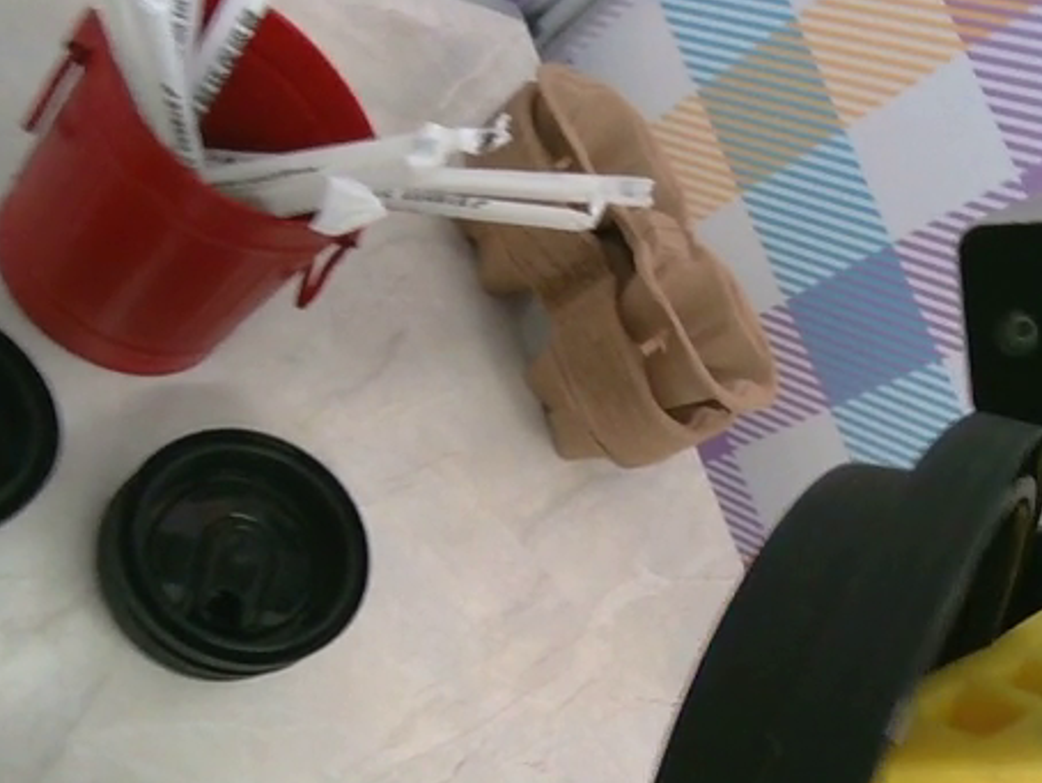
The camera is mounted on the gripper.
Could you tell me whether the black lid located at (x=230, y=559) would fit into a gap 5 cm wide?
no
